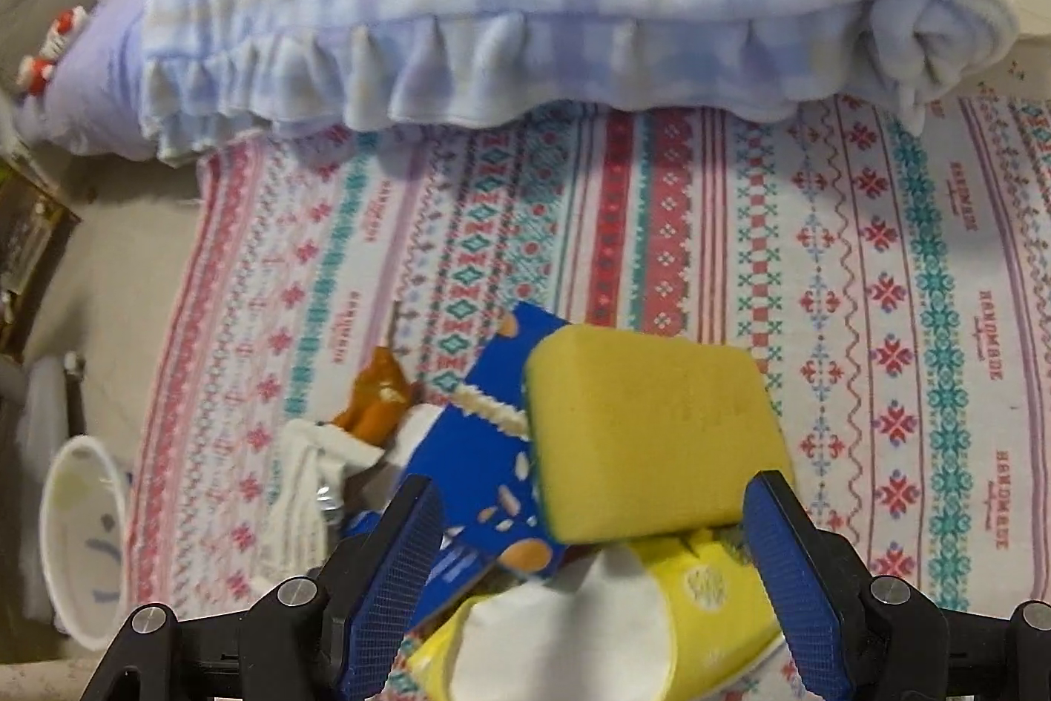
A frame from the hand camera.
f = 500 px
[INFO] the yellow sponge width: 0.058 meters
[INFO] closer: the patterned bedspread seen at (962, 309) or the yellow sponge: the yellow sponge
[INFO] estimated 3D distance, the patterned bedspread seen at (962, 309) to the yellow sponge seen at (653, 433): 0.149 meters
